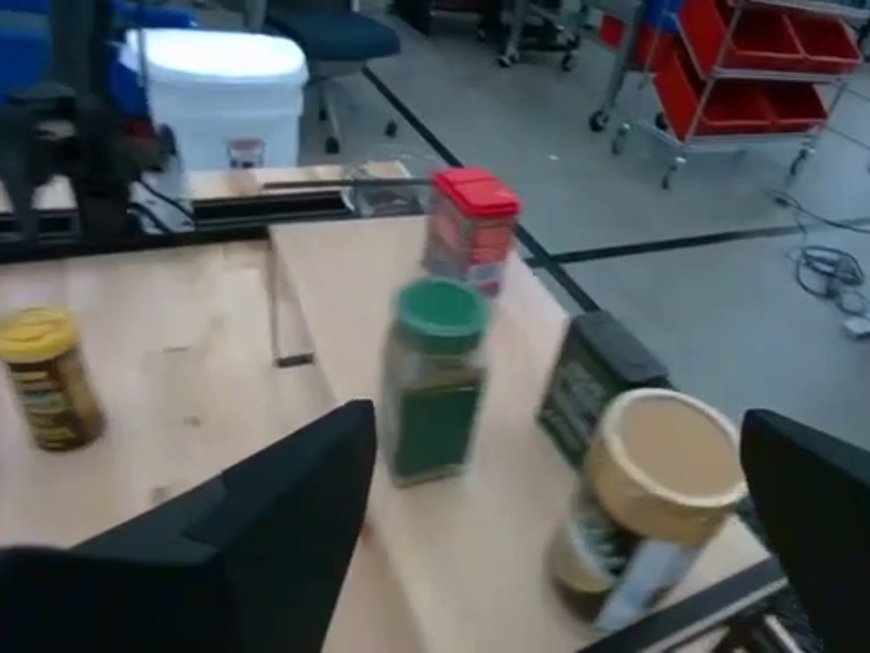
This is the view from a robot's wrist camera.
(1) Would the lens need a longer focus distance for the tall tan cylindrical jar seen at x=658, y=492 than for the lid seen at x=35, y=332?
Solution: No
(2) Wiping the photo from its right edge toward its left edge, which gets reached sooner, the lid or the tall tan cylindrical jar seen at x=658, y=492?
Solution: The tall tan cylindrical jar
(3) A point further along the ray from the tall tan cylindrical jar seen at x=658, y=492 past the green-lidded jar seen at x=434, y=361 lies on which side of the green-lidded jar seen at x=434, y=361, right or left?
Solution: Left
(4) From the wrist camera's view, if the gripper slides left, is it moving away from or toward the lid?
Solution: Toward
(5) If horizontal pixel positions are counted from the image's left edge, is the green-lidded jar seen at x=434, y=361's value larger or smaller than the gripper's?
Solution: Smaller
